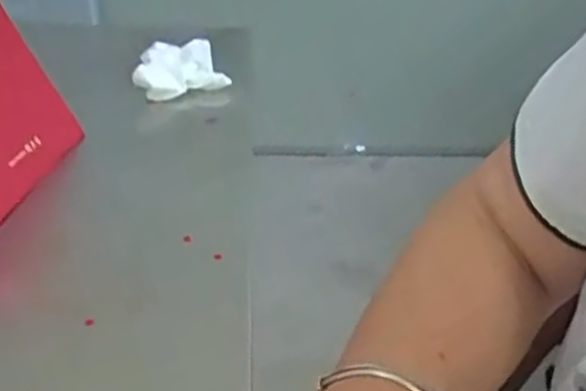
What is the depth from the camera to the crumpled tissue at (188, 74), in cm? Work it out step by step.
Edges: (131, 79), (213, 61)
True size parallel to the image plane ≈ 7.6 cm
Size in pixels = √((213 − 131)² + (79 − 61)²) = 84 px
Focal length ≈ 700 px
Depth = focal length × true size ÷ size in pixels = 700 × 7.6 ÷ 84 = 63.3 cm
